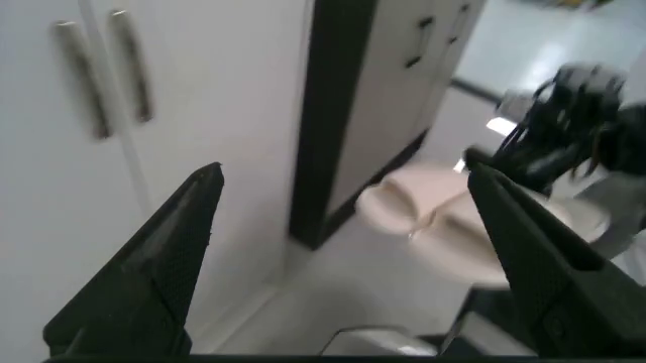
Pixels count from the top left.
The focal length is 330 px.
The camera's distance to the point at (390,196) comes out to 14.7 inches.
